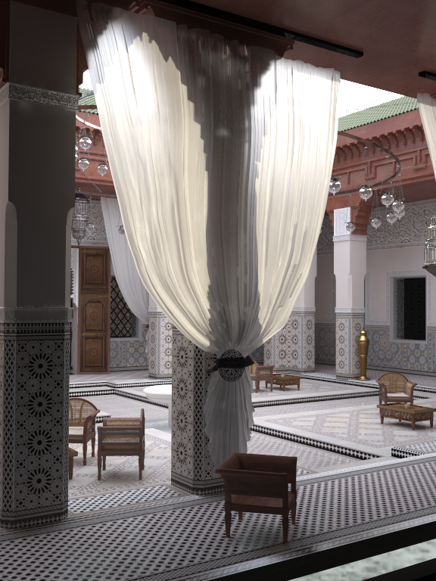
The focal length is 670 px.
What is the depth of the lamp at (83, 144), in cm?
495.1
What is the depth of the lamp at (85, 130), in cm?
431.3
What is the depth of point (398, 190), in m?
4.476
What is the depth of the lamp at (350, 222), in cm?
575.4
